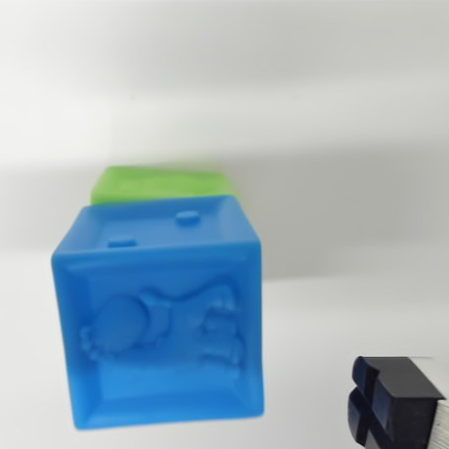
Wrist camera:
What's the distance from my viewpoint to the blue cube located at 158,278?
0.129 m.
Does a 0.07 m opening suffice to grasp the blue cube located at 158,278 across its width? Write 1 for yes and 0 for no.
1
